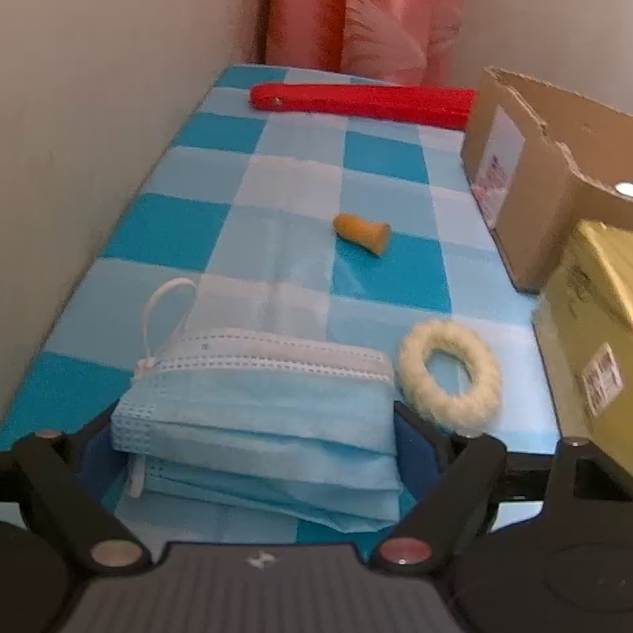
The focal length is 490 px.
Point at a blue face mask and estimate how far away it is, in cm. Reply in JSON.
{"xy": [234, 415], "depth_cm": 11.8}
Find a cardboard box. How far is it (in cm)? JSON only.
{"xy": [546, 154], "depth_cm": 18.7}
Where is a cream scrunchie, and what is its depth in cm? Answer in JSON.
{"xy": [465, 413], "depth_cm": 15.4}
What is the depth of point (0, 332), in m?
0.150
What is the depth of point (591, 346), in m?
0.145
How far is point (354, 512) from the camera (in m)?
0.118
